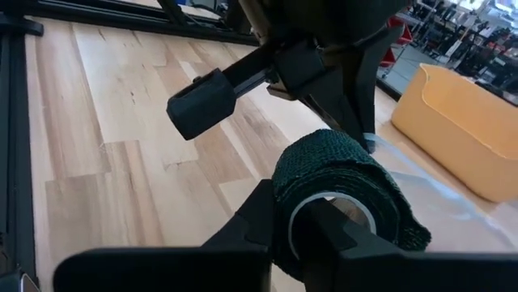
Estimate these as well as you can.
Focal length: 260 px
Input: Determine if the dark green roll at (x=324, y=163) is positioned left of the end effector.
Output: No
Input: Checking: how far is the dark green roll at (x=324, y=163) from my camera right now (millimetres)? Roughly is fine. Don't use digits.
Output: Eighty-eight millimetres
